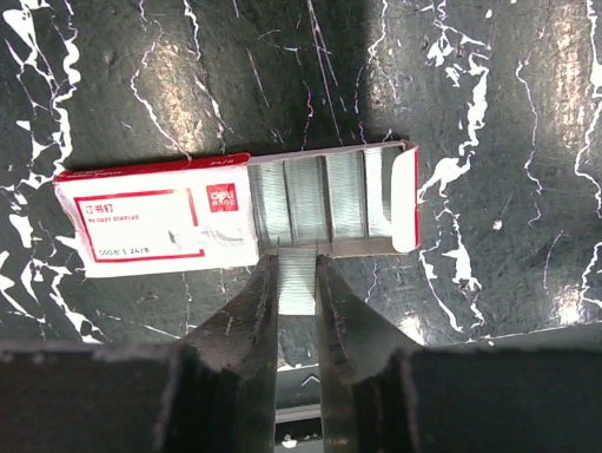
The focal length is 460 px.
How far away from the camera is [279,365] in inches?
7.99

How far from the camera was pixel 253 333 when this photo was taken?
0.087m

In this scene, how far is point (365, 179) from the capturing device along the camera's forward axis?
0.162 metres

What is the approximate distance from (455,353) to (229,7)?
13.6 cm

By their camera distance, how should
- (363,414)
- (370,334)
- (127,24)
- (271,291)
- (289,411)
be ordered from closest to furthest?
(363,414) < (370,334) < (271,291) < (127,24) < (289,411)

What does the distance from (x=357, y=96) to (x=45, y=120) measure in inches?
4.27

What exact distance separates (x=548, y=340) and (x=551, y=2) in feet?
0.436

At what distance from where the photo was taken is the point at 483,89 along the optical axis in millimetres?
150

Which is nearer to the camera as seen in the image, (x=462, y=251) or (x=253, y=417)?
(x=253, y=417)

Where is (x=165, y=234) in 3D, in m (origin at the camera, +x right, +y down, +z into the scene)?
(-0.048, 0.003, 0.165)

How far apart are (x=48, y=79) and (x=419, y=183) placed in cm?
13.2

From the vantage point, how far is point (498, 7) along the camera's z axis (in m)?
0.139

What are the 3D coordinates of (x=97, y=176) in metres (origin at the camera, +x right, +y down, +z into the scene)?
(-0.070, -0.017, 0.158)

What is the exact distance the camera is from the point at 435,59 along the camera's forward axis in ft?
0.480

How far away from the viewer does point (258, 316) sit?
0.096 metres

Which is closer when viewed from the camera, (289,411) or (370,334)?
(370,334)

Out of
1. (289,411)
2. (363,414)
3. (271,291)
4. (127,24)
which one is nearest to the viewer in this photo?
(363,414)

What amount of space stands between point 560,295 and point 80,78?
0.646 feet

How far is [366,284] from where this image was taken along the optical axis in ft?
0.607

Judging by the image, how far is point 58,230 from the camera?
0.178 metres

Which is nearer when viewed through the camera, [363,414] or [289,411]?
[363,414]

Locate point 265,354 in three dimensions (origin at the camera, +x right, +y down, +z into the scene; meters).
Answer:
(-0.006, 0.023, 0.084)

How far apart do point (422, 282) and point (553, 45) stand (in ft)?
0.312
